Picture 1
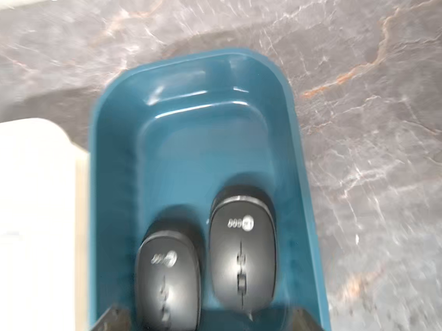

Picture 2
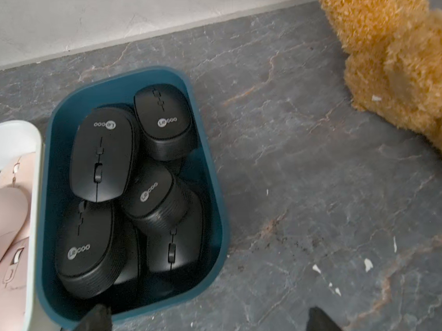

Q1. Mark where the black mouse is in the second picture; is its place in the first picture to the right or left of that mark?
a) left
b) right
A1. b

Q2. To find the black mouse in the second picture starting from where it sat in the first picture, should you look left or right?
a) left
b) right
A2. a

